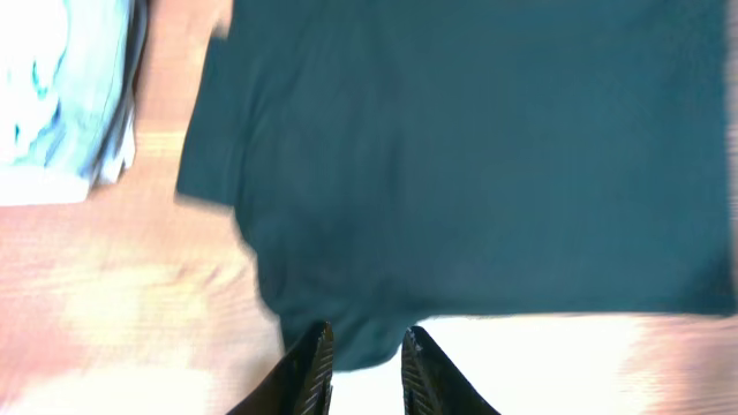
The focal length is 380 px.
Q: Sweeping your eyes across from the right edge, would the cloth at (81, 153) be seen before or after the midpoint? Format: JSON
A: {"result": "after"}
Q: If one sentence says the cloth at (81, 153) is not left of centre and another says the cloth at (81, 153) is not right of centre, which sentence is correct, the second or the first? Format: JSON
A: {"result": "the second"}
